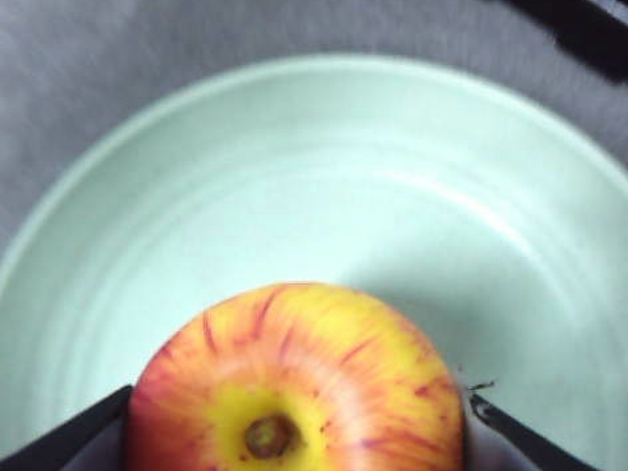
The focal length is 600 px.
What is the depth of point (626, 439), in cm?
15.5
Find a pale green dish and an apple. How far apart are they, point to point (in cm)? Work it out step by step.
Pale green dish: pixel (403, 181), depth: about 17.7 cm
Apple: pixel (294, 421), depth: about 10.8 cm
Offset in the image plane: about 6.4 cm
Depth offset = 17.7 - 10.8 = 6.9 cm
Distance = sqrt(offset in the image plane^2 + depth offset^2) = sqrt(6.4^2 + 6.9^2) = 9.4 cm
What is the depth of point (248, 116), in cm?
18.1
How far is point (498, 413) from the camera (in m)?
0.118
